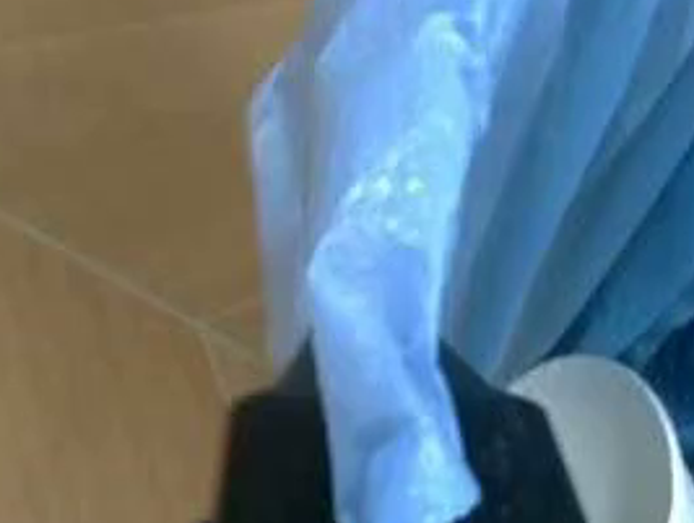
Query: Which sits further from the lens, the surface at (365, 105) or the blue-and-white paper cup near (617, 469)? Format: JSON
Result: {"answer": "blue-and-white paper cup near (617, 469)"}
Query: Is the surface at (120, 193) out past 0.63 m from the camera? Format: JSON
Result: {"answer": false}
